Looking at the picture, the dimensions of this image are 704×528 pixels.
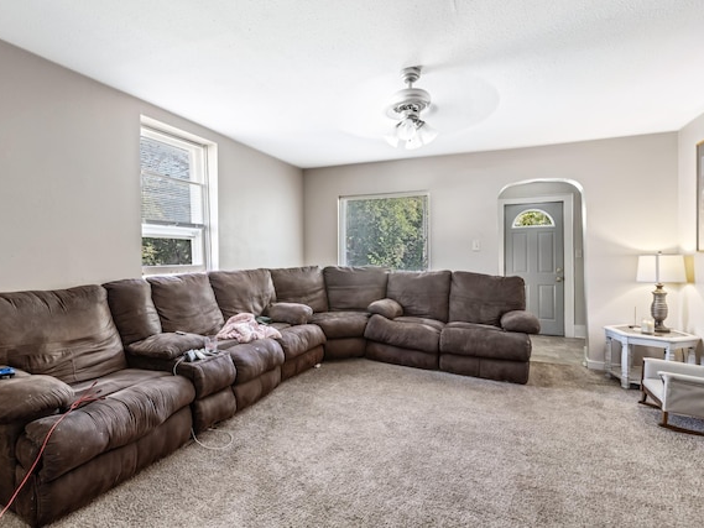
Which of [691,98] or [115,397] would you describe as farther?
[691,98]

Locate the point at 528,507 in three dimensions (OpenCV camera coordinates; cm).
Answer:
(79, 109, 155)

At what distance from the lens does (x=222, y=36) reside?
2.02 m

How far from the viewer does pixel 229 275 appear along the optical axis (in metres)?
3.55

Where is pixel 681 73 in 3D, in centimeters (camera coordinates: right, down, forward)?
(226, -131, 236)

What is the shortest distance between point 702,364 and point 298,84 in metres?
4.03

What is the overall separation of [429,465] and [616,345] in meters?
2.85

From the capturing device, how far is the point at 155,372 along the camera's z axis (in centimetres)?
222

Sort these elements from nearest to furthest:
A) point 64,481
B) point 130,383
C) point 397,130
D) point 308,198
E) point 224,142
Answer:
point 64,481 → point 130,383 → point 397,130 → point 224,142 → point 308,198

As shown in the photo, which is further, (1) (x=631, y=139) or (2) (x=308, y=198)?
(2) (x=308, y=198)

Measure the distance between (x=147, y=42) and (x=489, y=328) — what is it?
3497mm

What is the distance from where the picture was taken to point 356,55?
2178 mm

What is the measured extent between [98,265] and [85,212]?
1.29 feet

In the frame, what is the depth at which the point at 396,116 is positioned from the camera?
9.26 ft

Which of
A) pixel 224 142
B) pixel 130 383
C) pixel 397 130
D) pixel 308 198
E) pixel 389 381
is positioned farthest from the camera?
pixel 308 198

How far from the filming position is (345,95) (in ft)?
9.03

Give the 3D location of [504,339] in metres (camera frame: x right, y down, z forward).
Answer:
(1.39, 0.69, 3.16)

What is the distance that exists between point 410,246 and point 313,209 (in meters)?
1.56

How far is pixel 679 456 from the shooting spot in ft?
6.38

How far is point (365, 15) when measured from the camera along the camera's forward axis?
1819 millimetres

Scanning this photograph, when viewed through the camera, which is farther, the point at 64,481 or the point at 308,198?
the point at 308,198

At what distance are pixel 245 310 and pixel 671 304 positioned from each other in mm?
4240

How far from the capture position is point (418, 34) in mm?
1961
